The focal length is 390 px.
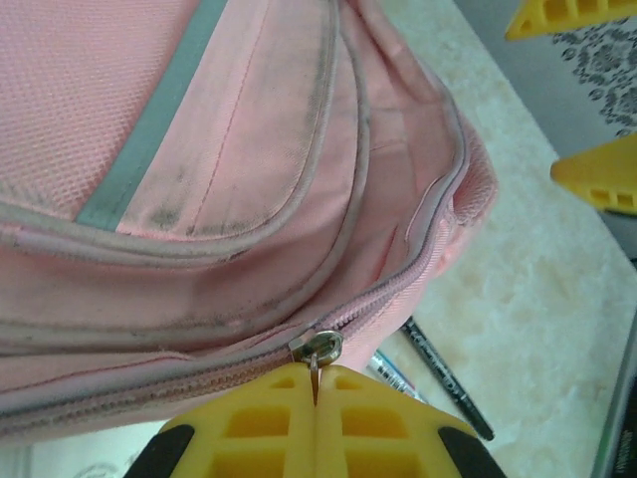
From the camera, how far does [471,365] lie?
270 millimetres

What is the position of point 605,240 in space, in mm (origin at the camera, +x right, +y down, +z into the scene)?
(344, -2, 453)

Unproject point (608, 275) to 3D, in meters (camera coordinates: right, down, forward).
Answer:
(0.326, 0.036, 0.426)

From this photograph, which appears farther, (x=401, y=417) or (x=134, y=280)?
(x=134, y=280)

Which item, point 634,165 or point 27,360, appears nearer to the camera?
point 27,360

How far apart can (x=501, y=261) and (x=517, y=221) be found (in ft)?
0.193

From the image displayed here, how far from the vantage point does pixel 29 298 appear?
0.369ft

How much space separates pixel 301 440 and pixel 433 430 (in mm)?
22

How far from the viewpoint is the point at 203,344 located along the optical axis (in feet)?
0.440

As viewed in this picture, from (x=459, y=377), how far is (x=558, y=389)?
0.378ft

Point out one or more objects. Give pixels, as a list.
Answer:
- backpack (199,169)

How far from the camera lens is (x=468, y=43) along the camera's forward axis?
445mm

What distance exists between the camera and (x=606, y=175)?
0.218 m

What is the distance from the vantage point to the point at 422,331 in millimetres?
258

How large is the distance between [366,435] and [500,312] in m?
0.272

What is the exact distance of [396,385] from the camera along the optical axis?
228 mm

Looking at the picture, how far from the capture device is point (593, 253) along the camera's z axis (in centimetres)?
42.5

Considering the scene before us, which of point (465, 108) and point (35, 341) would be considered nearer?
point (35, 341)
